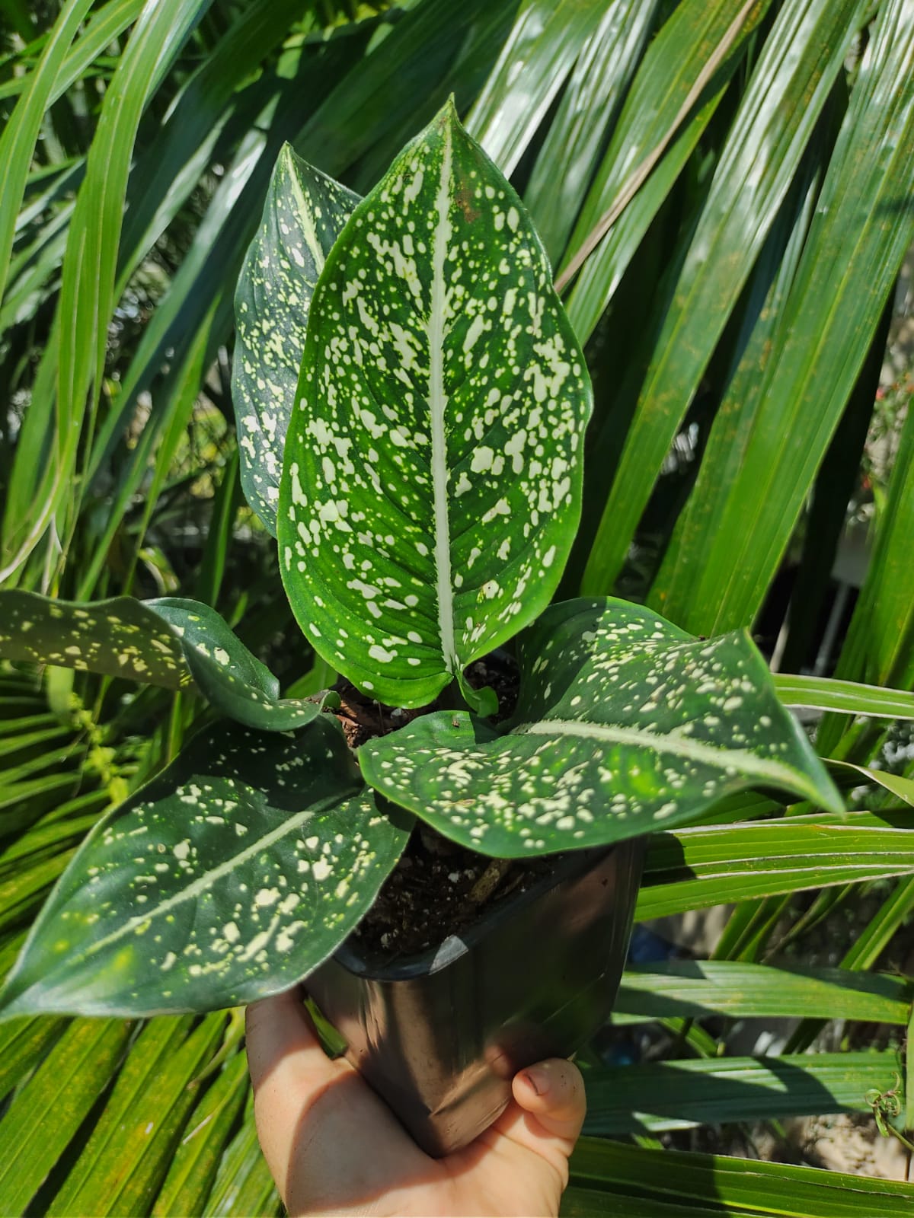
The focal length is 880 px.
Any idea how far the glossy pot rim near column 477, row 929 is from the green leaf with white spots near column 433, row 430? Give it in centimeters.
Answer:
Approx. 14.7cm.
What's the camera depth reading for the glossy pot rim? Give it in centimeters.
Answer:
Approx. 25.9cm.
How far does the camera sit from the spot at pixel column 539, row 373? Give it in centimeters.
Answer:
Approx. 24.5cm.
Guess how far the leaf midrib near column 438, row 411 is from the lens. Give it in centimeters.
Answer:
Approx. 25.9cm.
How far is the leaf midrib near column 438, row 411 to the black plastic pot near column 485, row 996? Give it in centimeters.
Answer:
Approx. 18.2cm.
